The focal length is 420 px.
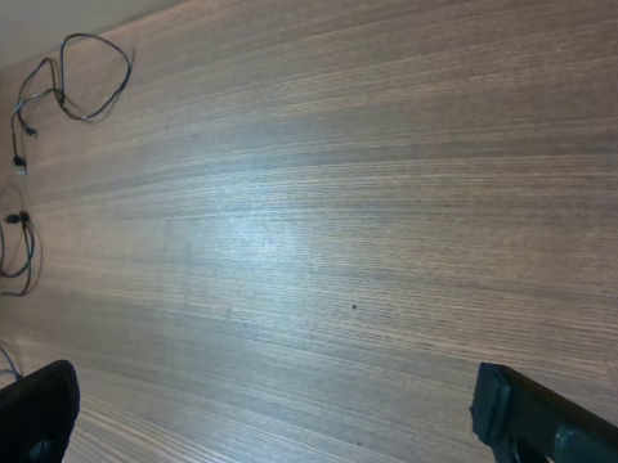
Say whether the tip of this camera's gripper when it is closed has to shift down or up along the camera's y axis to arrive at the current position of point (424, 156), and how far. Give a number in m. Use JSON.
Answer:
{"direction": "up", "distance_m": 0.096}

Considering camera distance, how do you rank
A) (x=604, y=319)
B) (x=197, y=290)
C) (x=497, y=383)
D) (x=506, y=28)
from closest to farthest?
(x=497, y=383) < (x=604, y=319) < (x=506, y=28) < (x=197, y=290)

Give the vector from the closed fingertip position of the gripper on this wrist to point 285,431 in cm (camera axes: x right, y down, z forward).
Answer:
(-1.5, 14.0, 26.9)

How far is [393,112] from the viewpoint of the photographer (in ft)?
1.195

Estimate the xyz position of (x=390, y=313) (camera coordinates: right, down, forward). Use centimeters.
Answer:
(6.5, 6.5, 33.8)

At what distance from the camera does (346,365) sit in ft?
1.141

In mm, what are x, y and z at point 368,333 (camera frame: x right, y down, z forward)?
(48, 83, 343)

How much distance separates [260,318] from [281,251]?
0.066m

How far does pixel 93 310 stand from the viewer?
0.506 meters

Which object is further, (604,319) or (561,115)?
(561,115)

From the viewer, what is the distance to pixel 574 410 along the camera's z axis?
7.3 centimetres

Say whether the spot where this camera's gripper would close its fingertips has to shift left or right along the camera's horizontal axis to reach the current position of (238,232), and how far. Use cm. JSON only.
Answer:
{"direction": "left", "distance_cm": 6.5}

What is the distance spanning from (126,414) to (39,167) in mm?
407

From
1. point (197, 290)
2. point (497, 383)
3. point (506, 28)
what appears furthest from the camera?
point (197, 290)

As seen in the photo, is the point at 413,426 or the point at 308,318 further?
the point at 308,318

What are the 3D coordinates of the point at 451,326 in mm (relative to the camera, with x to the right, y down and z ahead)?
(105, 70, 316)

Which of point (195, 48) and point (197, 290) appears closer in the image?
point (197, 290)

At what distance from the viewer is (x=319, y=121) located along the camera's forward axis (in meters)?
0.396

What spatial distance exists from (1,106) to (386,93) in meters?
0.713

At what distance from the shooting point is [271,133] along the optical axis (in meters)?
0.421

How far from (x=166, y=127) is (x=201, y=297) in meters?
0.213

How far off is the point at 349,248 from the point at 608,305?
7.14 inches

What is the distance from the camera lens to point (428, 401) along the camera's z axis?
0.315 meters

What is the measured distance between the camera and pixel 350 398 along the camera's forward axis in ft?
1.122

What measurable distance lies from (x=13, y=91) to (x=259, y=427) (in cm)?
71.2

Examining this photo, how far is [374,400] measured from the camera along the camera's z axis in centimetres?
33.3

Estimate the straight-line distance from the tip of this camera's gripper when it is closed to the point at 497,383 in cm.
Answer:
4.6
